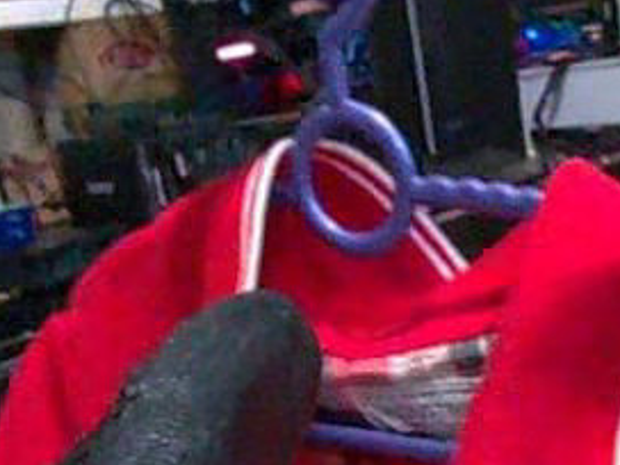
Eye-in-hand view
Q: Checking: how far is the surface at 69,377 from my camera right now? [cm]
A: 33.5 cm
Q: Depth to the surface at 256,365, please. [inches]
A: 3.4 in
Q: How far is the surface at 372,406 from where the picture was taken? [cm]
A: 27.0 cm
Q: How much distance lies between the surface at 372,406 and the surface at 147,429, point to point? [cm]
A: 20.2 cm
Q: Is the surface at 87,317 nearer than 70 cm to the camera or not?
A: yes
